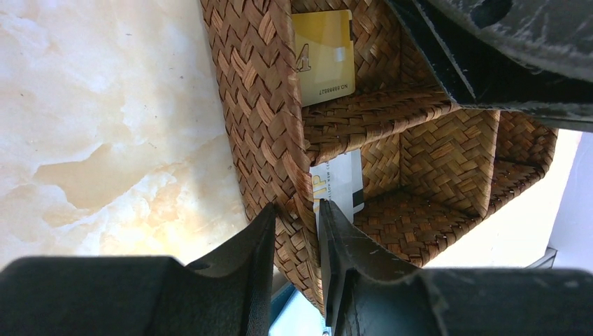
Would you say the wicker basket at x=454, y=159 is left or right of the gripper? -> Right
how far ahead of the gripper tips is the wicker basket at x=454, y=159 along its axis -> 70 mm
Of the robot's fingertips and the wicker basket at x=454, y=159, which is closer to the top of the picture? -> The wicker basket at x=454, y=159
